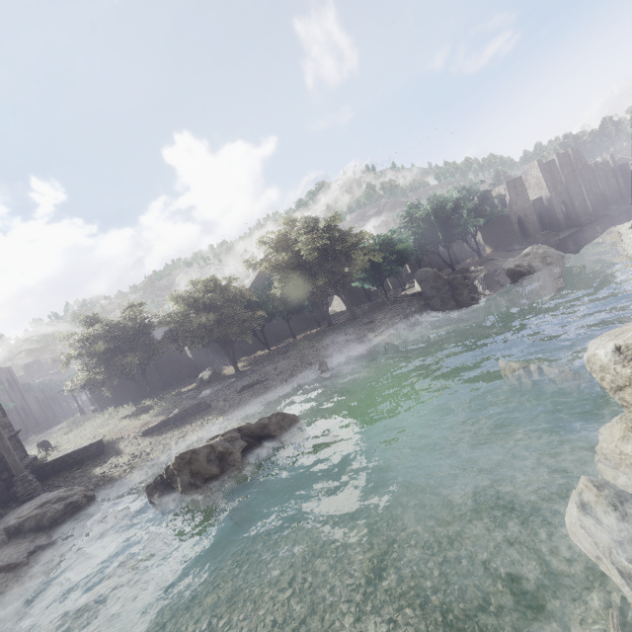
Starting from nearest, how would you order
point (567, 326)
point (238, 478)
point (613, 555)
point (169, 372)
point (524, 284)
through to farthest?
point (613, 555)
point (238, 478)
point (567, 326)
point (524, 284)
point (169, 372)

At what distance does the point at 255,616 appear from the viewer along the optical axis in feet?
21.0

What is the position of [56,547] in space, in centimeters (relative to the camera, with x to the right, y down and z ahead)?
(-881, 787, 1074)

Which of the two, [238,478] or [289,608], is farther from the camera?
[238,478]

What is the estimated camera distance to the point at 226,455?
11031mm

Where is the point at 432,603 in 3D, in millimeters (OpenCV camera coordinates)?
(2065, 5124, 5625)

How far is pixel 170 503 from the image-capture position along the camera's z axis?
11.0 m

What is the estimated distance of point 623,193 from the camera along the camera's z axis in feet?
198

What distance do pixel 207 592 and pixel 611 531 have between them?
27.5ft

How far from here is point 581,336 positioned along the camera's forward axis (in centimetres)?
1318

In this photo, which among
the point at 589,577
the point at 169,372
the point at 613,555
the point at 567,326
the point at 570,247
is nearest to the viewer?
the point at 613,555

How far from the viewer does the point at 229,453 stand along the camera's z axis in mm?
11047

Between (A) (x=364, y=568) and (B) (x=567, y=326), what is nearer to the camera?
(A) (x=364, y=568)

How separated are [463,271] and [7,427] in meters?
47.1

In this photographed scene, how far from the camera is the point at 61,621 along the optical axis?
8.13 meters

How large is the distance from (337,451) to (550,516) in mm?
6844

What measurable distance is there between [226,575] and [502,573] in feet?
20.7

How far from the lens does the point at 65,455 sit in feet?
54.7

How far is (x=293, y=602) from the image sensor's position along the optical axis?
6.36m

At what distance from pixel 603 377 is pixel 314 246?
25.2 meters

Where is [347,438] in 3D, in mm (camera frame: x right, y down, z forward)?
(1274, 5033, 12938)

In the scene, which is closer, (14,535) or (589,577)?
(589,577)

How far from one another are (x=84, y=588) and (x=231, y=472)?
5.09 m
